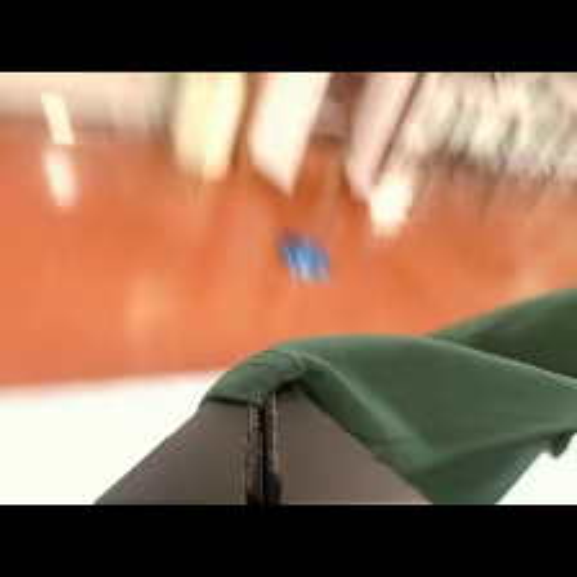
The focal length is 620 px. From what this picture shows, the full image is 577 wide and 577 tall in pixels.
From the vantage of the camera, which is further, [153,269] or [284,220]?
[284,220]

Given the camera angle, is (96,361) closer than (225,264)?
Yes

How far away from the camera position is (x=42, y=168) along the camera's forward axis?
231.2 centimetres

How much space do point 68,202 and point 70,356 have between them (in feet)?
2.512

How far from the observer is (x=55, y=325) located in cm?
171.1

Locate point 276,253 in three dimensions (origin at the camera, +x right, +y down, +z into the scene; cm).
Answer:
(3.2, -17.0, 233.7)

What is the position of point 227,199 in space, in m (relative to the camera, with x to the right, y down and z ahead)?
(-0.165, -0.404, 2.516)

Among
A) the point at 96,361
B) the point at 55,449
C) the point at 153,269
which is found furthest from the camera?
the point at 153,269

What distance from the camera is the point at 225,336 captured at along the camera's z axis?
1.899 meters

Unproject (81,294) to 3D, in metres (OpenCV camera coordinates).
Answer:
(-0.556, -0.011, 1.837)

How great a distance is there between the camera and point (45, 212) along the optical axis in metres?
2.103

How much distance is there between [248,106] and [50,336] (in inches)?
49.23

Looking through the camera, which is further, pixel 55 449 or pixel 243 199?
pixel 243 199

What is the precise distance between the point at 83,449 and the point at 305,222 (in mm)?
1911

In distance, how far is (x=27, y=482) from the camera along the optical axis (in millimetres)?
717

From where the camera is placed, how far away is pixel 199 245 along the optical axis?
221.8cm

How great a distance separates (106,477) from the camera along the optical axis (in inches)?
29.65

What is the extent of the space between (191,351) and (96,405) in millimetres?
976

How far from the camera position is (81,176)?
7.683 feet

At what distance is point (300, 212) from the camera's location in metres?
2.620

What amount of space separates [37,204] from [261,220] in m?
0.843

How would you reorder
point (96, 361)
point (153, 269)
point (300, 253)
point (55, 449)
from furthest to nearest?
point (300, 253) > point (153, 269) > point (96, 361) > point (55, 449)

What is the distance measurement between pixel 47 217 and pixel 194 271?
528 millimetres
